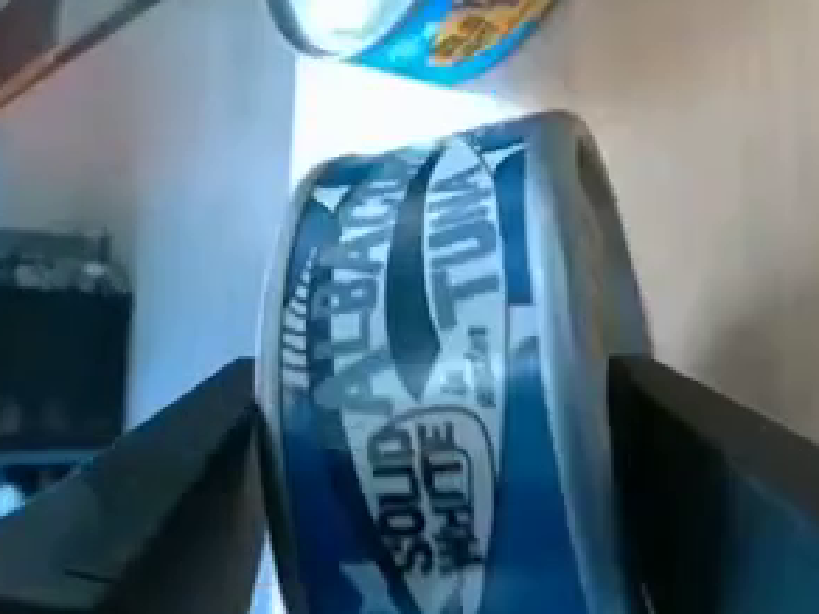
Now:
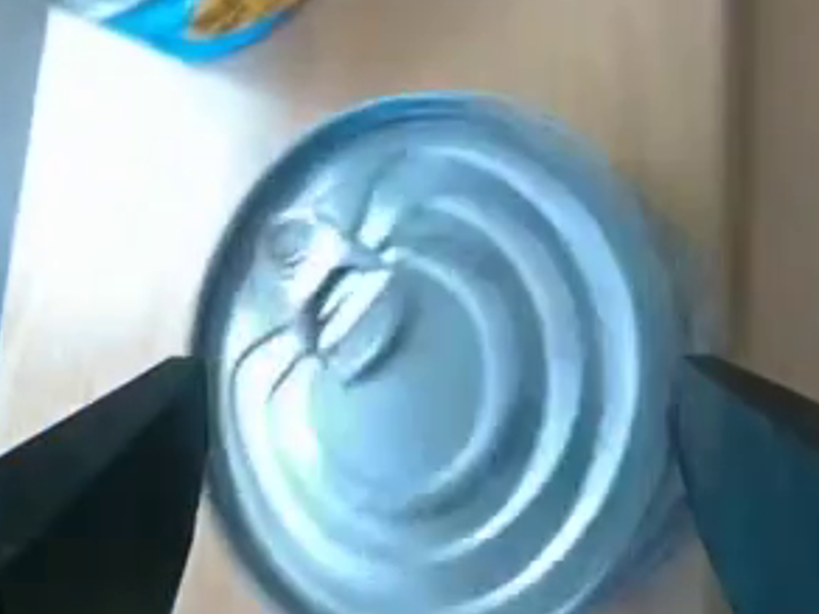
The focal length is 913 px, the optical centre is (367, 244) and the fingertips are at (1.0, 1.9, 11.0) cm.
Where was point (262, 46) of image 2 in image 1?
[512, 61]
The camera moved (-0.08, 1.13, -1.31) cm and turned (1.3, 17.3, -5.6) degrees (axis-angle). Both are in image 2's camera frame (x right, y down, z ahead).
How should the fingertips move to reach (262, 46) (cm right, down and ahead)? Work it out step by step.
Match in image 1: (512, 61)
Lens distortion: small
Corrected for the turn = (512, 61) rotated by (-1.3, -17.3, 5.6) degrees = (251, 85)
Shift in y = 85 - 46 = 39 px
Pixels from centre = 85 - 244 = -159 px
Depth = (focal length × move down - pixels from centre × move ahead) / shift = (913 × 1.13 - (-159) × (-1.31)) / 39 = (1031.69 - 208.29) / 39 = 823.4 / 39 = 21.1 cm
Right of the camera = (x - centre x) × depth / focal length = (262 - 367) × 21.1 / 913 = -2.4 cm
Down from the camera = (y - centre y) × depth / focal length = (46 - 244) × 21.1 / 913 = -4.6 cm
From the fingertips = (right, down, depth) - fingertips = (-2.4, -4.6, 21.1) - (1.0, 1.9, 11.0) = (-3.4, -6.5, 10.1) cm
Would the fingertips close on that exact spot? no
